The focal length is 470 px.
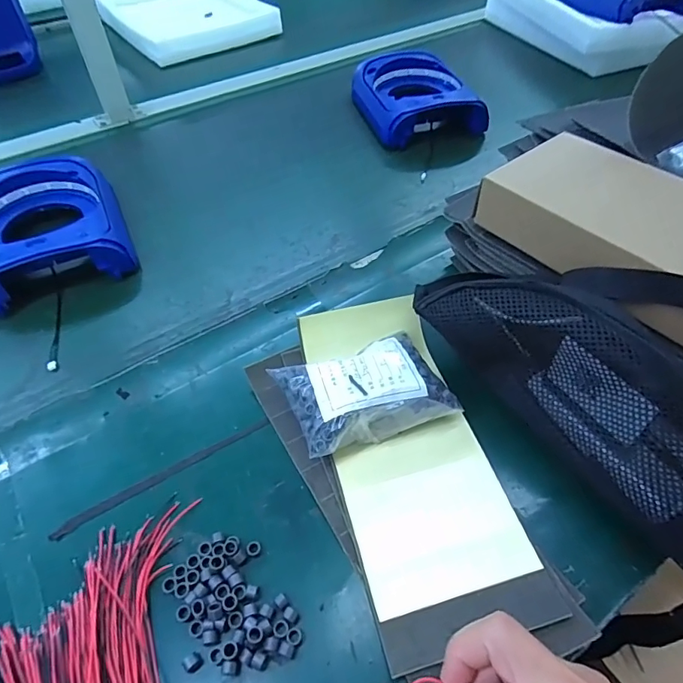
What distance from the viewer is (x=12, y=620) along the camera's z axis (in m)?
0.321

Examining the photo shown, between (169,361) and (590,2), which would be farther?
(590,2)

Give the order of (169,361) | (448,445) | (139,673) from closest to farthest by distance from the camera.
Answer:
(139,673) < (448,445) < (169,361)

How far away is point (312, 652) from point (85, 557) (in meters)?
0.181

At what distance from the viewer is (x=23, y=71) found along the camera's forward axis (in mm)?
869

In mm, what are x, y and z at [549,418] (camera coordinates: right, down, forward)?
(164, 61, 369)

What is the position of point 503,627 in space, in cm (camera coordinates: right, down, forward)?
(7.4, 13.0, 21.2)

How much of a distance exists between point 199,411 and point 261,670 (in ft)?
0.691

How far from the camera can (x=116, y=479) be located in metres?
0.388

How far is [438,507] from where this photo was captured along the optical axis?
0.364 m

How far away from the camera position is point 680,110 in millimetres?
475

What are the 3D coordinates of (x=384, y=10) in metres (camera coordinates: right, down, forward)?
(0.135, -1.044, 1.482)

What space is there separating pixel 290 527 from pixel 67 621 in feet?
0.518

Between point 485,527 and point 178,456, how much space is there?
0.837ft

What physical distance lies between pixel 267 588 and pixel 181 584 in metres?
0.060

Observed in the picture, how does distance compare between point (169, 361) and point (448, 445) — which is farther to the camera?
point (169, 361)

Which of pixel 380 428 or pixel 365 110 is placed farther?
pixel 365 110

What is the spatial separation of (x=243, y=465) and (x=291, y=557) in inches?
3.38

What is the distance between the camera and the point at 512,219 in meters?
0.449

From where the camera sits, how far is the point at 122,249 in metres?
0.530

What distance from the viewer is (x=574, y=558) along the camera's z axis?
1.119 ft

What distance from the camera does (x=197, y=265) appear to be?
0.561m

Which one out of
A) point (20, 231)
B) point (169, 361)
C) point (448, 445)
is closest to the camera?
point (448, 445)
